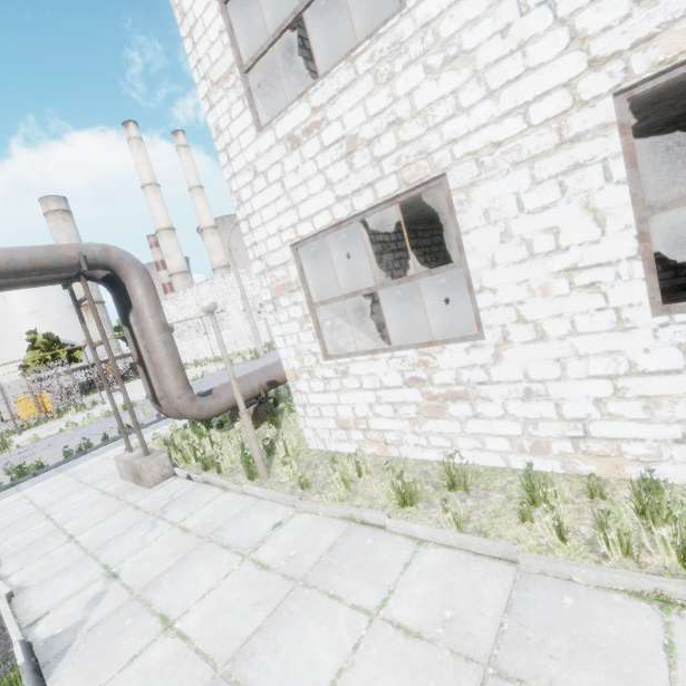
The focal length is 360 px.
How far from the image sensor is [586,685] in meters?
2.35

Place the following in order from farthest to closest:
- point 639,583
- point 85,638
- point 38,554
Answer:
1. point 38,554
2. point 85,638
3. point 639,583

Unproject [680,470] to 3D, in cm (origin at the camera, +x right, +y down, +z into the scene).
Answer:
(348, 131, 374)

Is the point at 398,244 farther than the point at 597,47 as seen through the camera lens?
Yes

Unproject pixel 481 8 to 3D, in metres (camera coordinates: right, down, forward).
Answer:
(1.42, -3.44, 3.66)

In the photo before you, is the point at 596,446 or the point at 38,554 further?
the point at 38,554

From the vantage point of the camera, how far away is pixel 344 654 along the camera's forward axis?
297 cm

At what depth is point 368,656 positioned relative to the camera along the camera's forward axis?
2874mm

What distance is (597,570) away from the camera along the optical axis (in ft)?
9.62

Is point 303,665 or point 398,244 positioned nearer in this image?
point 303,665

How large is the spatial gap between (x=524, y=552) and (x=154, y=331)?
8.00 metres

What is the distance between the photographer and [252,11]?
7.35 meters

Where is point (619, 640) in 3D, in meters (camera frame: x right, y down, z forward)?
(1.93, 2.08, 2.54)

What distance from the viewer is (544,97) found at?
3.56 meters

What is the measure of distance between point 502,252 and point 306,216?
309cm

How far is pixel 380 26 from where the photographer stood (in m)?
4.32

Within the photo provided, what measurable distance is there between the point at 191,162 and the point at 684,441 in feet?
206

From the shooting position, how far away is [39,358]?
40.2 meters

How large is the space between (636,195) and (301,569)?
5.14 metres

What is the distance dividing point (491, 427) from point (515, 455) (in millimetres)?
453

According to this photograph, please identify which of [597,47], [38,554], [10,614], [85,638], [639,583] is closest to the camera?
[639,583]

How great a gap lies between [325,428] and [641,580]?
490 cm

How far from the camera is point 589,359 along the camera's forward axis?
3.95 metres
